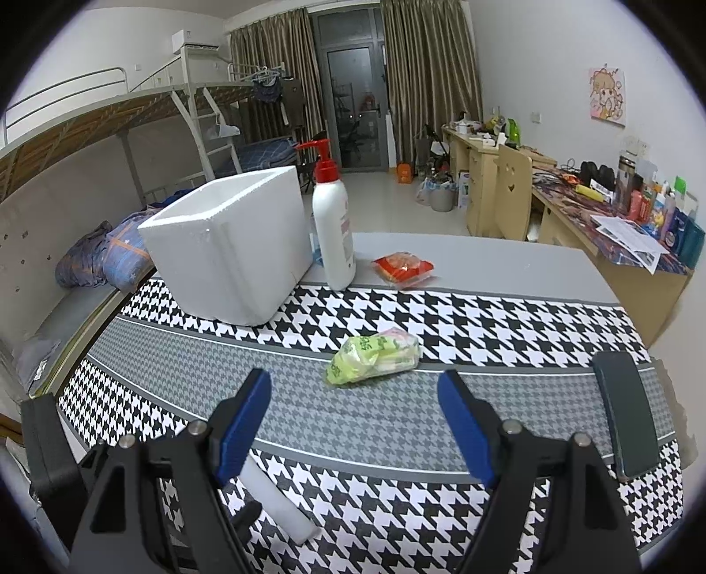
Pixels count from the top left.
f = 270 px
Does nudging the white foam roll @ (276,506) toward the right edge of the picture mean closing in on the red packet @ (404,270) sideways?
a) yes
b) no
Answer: a) yes
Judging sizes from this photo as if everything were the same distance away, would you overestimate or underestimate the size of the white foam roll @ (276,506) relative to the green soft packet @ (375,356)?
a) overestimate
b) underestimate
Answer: a) overestimate
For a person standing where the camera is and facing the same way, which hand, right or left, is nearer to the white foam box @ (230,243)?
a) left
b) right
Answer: a) left
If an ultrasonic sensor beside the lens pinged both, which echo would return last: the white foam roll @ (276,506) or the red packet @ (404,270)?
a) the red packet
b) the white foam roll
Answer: a) the red packet
